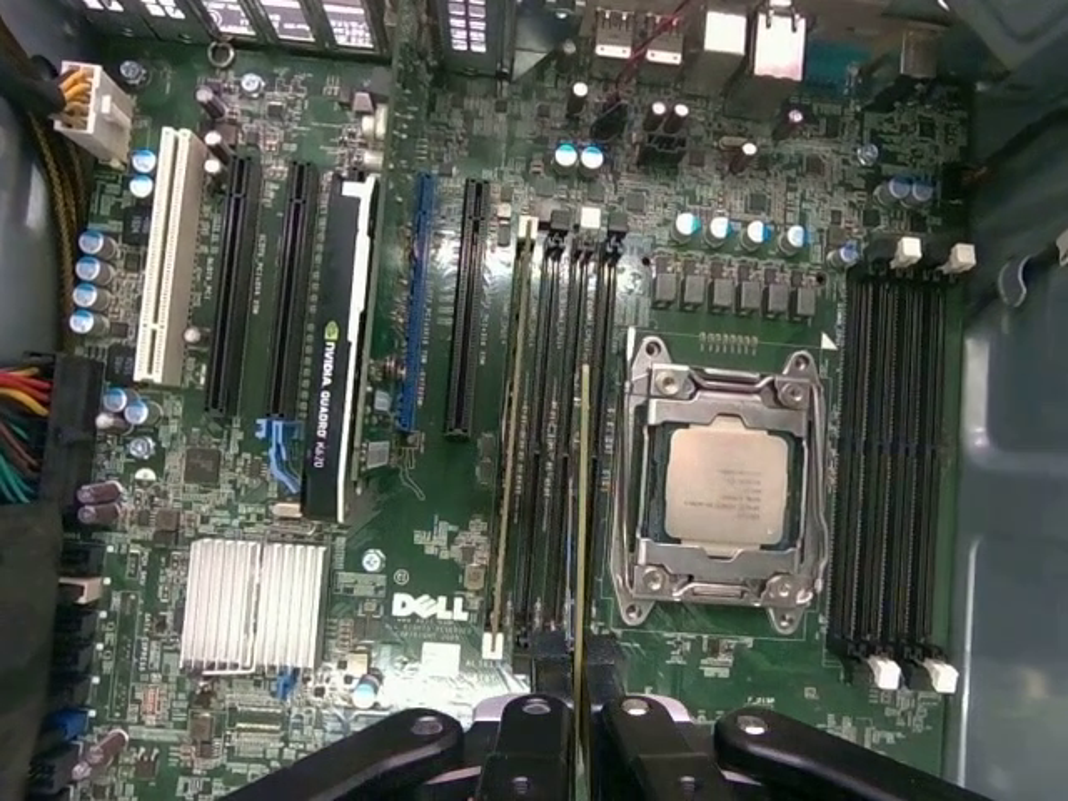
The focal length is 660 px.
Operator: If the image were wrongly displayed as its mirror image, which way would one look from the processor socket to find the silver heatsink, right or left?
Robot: right
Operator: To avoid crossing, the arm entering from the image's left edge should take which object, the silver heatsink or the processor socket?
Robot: the silver heatsink
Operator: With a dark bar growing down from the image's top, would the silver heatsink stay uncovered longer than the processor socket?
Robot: yes
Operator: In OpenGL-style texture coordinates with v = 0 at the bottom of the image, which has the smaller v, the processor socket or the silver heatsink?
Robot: the silver heatsink
